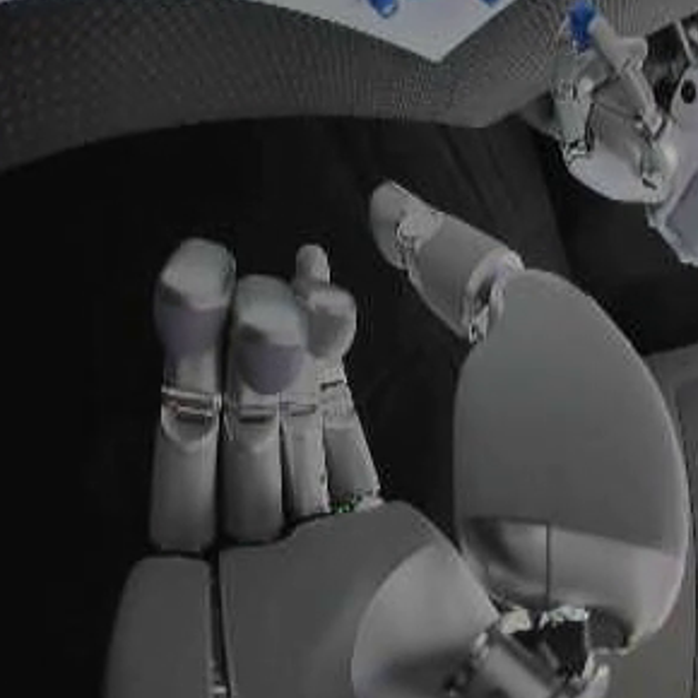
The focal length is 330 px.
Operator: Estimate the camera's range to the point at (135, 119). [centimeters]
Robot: Depth: 19.2cm.
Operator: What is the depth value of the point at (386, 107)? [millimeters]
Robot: Maybe 393mm.
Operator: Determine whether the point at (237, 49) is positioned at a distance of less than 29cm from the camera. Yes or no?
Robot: Yes.
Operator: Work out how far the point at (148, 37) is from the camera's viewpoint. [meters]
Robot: I'd estimate 0.137m.
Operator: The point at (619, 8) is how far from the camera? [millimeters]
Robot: I'd estimate 249mm.
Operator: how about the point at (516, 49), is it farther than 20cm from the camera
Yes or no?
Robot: Yes.
